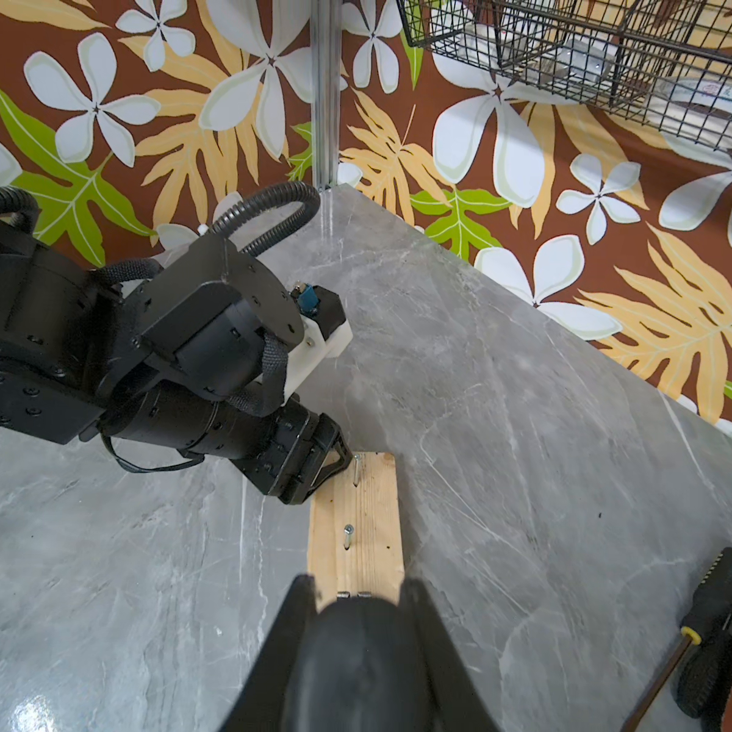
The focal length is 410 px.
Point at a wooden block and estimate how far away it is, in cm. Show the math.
Pixel: (357, 499)
Edge pixels: (309, 533), (399, 525)
Size in pixels = √((399 - 309)² + (533 - 525)²) = 90 px
Real size ≈ 7.7 cm
Depth = focal length × real size / size in pixels = 410 × 7.7 / 90 = 35.1 cm
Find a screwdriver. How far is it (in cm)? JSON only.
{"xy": [727, 581], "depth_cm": 35.0}
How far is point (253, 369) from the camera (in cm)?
22.6
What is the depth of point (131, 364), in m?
0.206
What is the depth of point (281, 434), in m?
0.304
